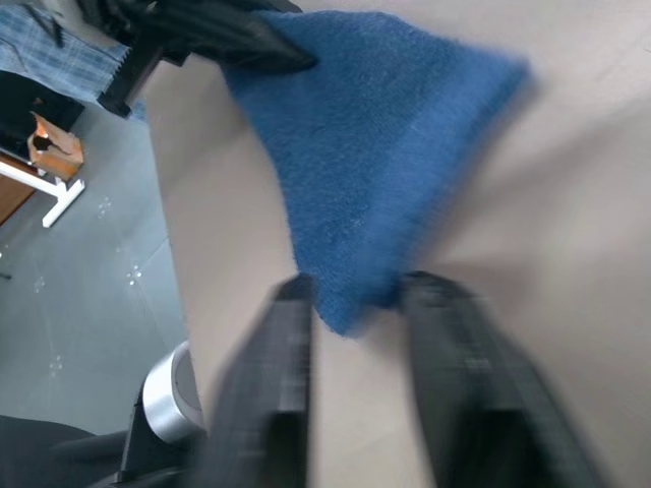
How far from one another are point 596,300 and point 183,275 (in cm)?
15.3

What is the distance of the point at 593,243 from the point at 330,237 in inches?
2.74

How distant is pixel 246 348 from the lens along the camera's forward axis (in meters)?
0.069

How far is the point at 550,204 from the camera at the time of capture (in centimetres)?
10.6

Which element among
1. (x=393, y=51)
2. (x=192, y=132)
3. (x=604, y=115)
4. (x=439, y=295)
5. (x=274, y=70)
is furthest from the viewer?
(x=192, y=132)

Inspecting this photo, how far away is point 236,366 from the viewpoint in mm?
66

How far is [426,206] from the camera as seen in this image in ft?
0.365

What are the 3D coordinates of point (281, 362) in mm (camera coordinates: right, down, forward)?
(-6, 19, 65)

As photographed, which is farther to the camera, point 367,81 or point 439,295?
point 367,81

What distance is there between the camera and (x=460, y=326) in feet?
0.230

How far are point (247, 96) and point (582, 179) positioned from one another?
0.449 ft

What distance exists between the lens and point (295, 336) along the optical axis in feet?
0.228

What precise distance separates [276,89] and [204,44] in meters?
0.037

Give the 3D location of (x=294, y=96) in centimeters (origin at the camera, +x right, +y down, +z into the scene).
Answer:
(-1.1, -5.9, 16.1)

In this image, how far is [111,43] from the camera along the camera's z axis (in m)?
0.191

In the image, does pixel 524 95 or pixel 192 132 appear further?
pixel 192 132

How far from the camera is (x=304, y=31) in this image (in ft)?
0.520

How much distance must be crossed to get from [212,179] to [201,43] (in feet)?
0.194

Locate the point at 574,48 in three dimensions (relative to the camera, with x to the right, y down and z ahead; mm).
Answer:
(74, -57, 116)

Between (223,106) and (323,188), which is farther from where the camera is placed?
(223,106)

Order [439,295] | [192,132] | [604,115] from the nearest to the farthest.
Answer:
[439,295] → [604,115] → [192,132]

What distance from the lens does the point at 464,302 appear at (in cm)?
7.7
